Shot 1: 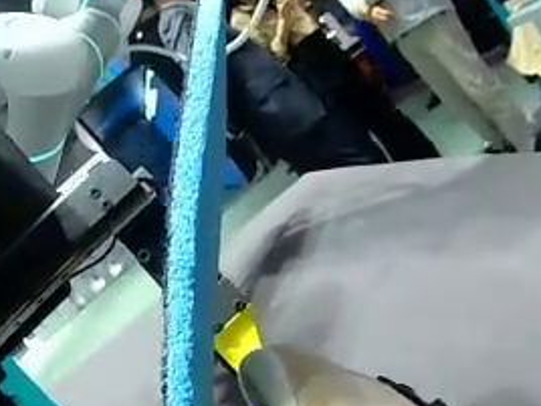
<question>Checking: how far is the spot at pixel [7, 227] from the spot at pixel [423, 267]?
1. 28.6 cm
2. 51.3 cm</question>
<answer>1. 28.6 cm</answer>
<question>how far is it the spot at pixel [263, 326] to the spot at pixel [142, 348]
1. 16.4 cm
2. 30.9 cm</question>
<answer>2. 30.9 cm</answer>
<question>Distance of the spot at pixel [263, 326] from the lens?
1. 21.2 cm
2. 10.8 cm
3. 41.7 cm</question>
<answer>3. 41.7 cm</answer>
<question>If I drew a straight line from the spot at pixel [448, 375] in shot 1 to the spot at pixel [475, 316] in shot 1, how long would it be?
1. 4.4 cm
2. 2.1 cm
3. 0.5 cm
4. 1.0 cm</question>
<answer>1. 4.4 cm</answer>
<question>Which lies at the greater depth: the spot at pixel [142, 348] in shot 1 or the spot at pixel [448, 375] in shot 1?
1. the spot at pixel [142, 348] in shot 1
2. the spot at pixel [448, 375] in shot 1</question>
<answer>1. the spot at pixel [142, 348] in shot 1</answer>
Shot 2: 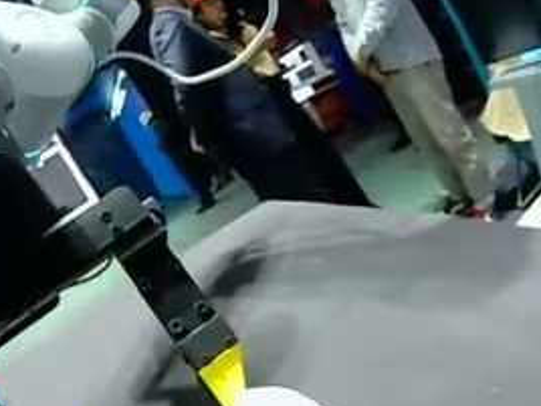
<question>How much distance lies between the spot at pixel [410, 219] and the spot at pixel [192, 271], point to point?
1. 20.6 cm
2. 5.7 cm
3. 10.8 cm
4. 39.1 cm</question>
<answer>4. 39.1 cm</answer>
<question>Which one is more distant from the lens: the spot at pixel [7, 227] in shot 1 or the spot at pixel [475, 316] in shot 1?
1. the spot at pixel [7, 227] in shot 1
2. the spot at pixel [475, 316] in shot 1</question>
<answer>2. the spot at pixel [475, 316] in shot 1</answer>
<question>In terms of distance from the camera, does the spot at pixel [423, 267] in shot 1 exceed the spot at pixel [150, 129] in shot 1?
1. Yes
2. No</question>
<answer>2. No</answer>
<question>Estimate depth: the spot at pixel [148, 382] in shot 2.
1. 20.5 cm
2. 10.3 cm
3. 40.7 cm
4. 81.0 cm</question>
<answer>3. 40.7 cm</answer>
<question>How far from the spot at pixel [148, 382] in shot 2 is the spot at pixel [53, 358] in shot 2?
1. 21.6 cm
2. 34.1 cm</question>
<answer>2. 34.1 cm</answer>
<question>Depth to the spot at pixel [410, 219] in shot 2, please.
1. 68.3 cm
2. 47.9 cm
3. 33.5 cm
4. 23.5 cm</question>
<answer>2. 47.9 cm</answer>
